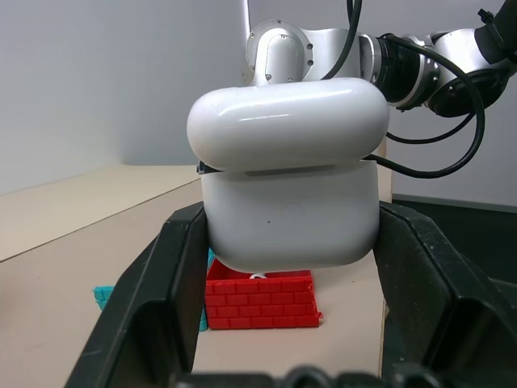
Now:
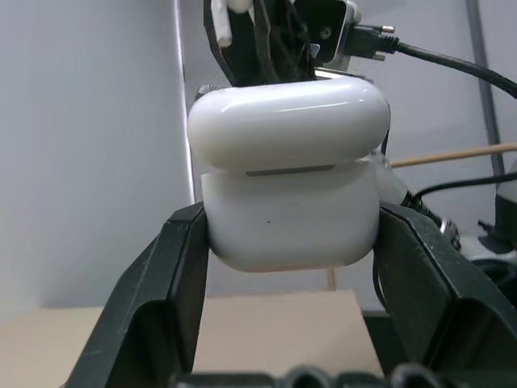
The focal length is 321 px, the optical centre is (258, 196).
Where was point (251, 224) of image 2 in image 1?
moved
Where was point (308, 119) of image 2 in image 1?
moved
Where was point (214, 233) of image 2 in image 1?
on the gripper
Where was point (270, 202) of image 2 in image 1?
moved
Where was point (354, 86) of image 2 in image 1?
on the gripper
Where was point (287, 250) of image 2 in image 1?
moved
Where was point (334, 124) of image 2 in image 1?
moved
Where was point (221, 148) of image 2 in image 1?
moved
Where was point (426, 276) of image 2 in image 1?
on the gripper
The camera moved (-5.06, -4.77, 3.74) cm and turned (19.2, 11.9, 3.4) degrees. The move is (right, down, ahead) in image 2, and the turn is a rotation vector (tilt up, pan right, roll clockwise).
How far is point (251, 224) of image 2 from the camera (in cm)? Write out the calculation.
In image 1: it moved, so can't triangulate
Depth by eye ≈ 8.7 cm
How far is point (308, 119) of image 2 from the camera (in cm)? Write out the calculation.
In image 1: it moved, so can't triangulate
Depth by eye ≈ 7.2 cm
